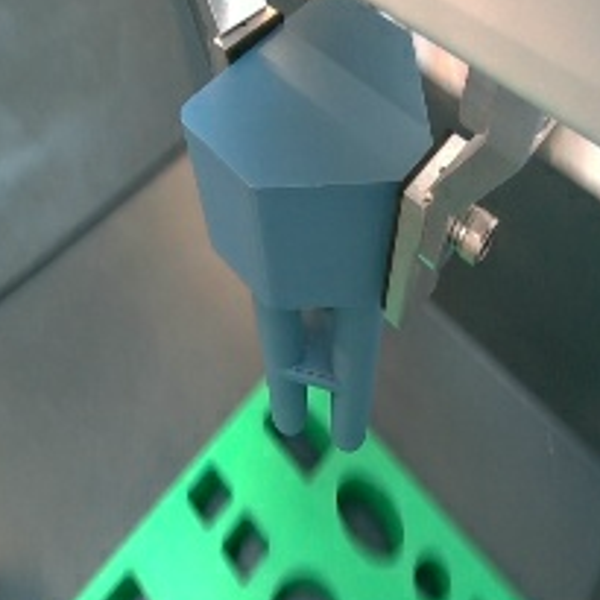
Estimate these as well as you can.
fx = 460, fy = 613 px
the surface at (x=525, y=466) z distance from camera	16 in.
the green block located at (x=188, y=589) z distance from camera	12 in.
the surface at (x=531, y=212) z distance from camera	13 in.
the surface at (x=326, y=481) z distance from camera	13 in.
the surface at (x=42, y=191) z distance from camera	19 in.
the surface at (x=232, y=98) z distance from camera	5 in.
